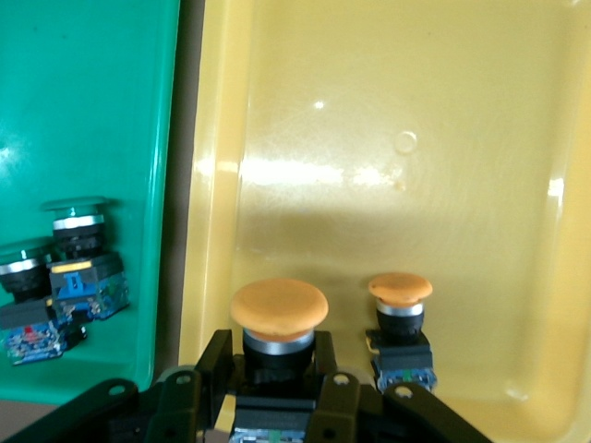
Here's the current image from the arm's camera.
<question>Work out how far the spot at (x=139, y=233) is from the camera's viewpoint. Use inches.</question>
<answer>10in</answer>
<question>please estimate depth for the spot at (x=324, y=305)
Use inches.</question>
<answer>6in</answer>
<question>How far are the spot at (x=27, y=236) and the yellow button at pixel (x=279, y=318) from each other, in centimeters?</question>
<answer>22cm</answer>
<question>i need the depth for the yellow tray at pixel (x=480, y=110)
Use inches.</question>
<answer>9in</answer>
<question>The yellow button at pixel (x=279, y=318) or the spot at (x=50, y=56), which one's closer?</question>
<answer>The yellow button at pixel (x=279, y=318)</answer>
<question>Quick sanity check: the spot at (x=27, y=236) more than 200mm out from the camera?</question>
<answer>Yes</answer>
